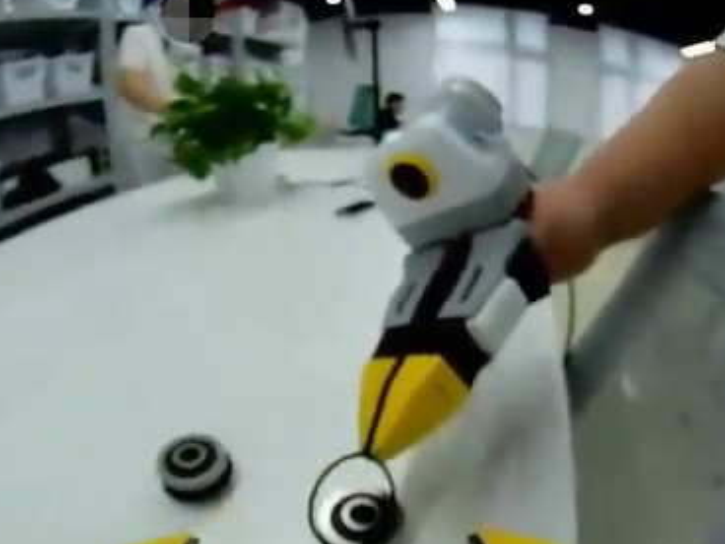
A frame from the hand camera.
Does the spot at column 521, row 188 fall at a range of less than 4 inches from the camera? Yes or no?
no
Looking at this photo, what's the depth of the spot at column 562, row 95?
173.5 inches
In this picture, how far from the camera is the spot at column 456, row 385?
6.7 inches
